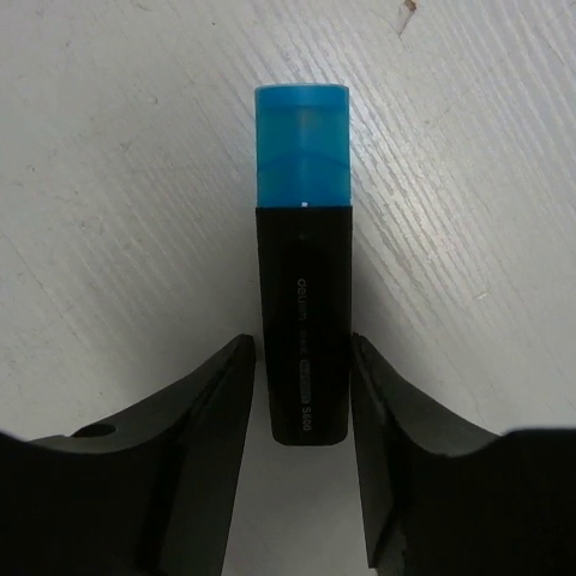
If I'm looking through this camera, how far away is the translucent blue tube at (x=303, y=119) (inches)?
I'd say 4.7 in.
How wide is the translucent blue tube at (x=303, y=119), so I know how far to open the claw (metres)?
0.024 m or so.
